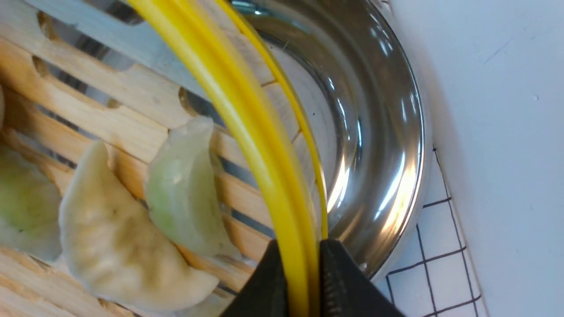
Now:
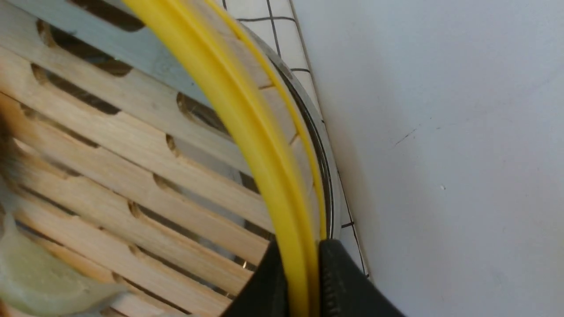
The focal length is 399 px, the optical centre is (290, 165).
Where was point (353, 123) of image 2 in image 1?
[435, 46]
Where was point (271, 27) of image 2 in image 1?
out of view
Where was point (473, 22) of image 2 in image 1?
out of view
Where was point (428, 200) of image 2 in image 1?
[518, 112]
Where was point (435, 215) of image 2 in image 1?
[524, 126]
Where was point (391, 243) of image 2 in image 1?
[474, 161]
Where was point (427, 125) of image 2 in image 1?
[518, 34]
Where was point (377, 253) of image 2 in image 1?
[458, 174]
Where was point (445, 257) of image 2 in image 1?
[534, 166]
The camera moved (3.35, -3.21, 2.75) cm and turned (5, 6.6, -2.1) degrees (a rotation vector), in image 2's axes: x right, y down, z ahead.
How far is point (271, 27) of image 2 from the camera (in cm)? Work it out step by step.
In image 1: out of view, so can't triangulate
Depth by eye: about 34.4 cm
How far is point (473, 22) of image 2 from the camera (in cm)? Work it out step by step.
In image 1: out of view, so can't triangulate
Depth by eye: about 22.2 cm
